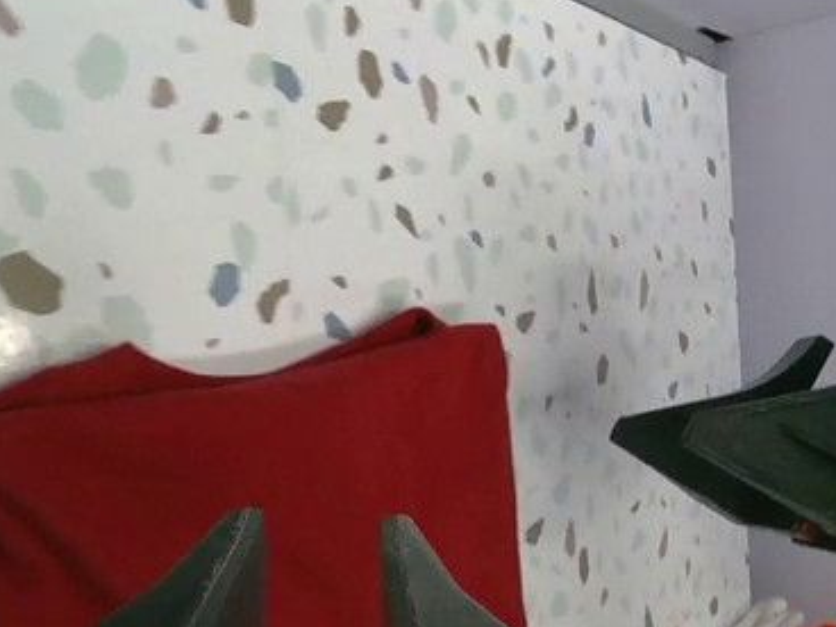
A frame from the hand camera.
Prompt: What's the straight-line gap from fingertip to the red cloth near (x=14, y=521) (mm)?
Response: The straight-line distance between the gripper tips and the red cloth near (x=14, y=521) is 110 millimeters.

